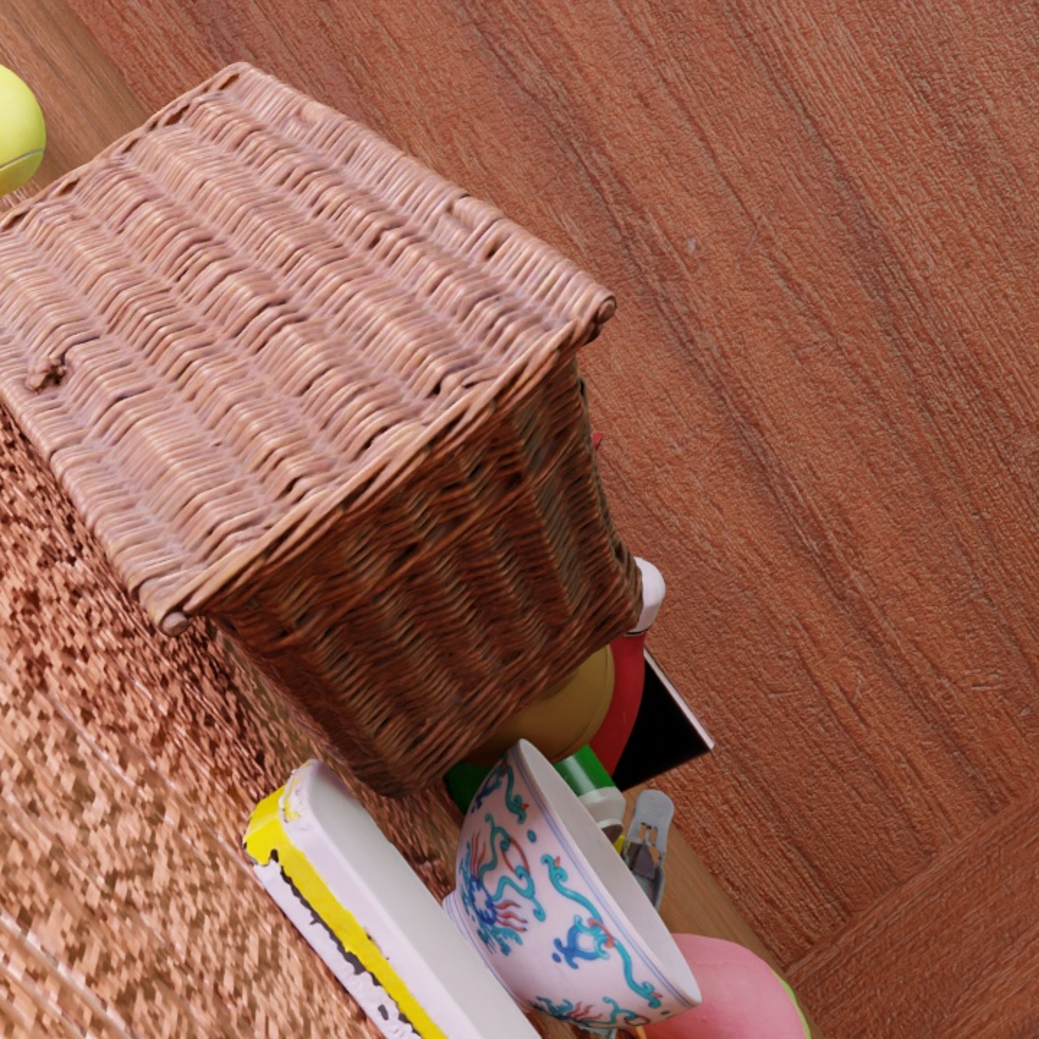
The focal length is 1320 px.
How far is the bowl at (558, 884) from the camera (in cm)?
61.8
